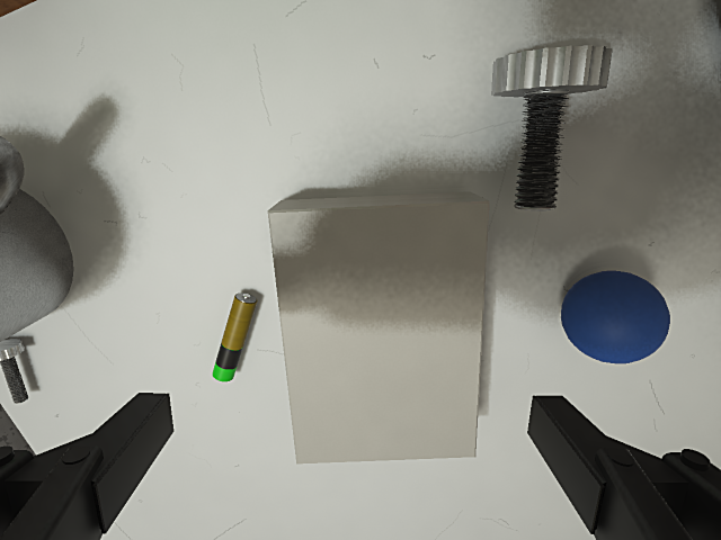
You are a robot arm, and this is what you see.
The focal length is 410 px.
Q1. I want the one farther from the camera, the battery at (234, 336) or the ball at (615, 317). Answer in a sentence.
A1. Of the two, the battery at (234, 336) and the ball at (615, 317), the farther is the battery.

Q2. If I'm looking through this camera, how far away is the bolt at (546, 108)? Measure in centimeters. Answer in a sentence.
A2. Along the camera's viewing axis, the bolt at (546, 108) is 14.4 cm out.

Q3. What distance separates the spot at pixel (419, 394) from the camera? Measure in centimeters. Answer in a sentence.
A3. The camera is separated from the spot at pixel (419, 394) by 17.6 cm.

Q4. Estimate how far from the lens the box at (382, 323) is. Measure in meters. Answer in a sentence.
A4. The box at (382, 323) sits 0.165 m from the camera.

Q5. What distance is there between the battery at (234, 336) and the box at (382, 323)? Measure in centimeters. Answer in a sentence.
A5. Measured in 3D, the distance from the battery at (234, 336) to the box at (382, 323) is 7.1 cm.

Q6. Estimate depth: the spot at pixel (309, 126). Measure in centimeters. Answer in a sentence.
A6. The spot at pixel (309, 126) sits 16.9 cm from the camera.

